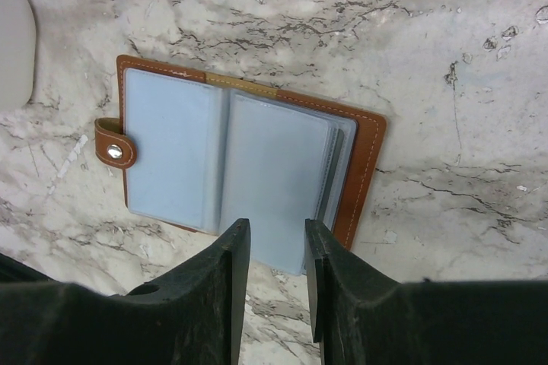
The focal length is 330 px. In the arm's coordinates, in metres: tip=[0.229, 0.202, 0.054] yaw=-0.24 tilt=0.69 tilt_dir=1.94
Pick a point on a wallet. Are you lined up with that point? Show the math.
Wallet: pixel (230, 148)
Spot straight below the gripper: (302, 203)
Gap right in the picture ≈ -0.042 m
Gap up in the picture ≈ 0.026 m
Picture right, in the arm's axes = (cos(yaw), sin(yaw)) = (cos(-0.24), sin(-0.24)) = (0.971, -0.238)
Picture up, in the arm's axes = (-sin(yaw), cos(yaw)) = (0.238, 0.971)
Move = gap right × picture right + gap up × picture up = -0.042 × (0.971, -0.238) + 0.026 × (0.238, 0.971) = (-0.035, 0.035) m
New position = tip + move = (0.229, 0.202) + (-0.035, 0.035) = (0.194, 0.237) m
Length of the move = √((-0.035)² + 0.035²) = 0.049 m
Lined up (within 0.02 m)? 0.049 ≥ 0.02, so no
